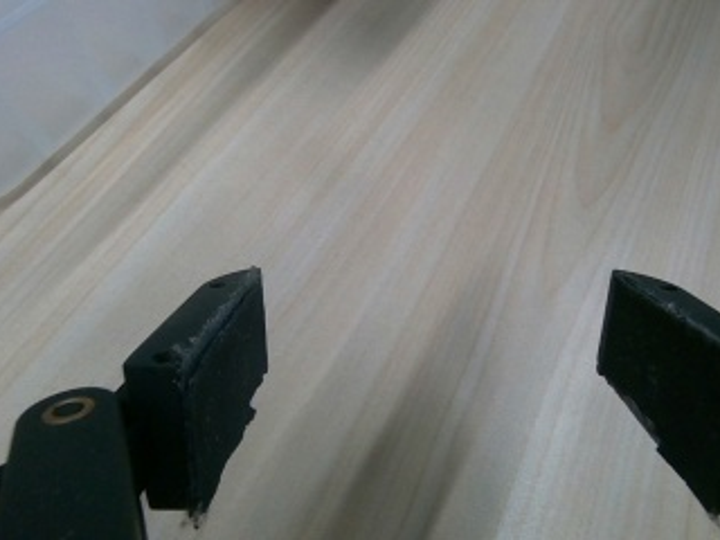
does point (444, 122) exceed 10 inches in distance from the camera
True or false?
false
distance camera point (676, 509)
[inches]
5.1 inches
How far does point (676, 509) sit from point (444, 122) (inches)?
5.7 inches
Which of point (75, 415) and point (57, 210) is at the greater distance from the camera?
point (57, 210)
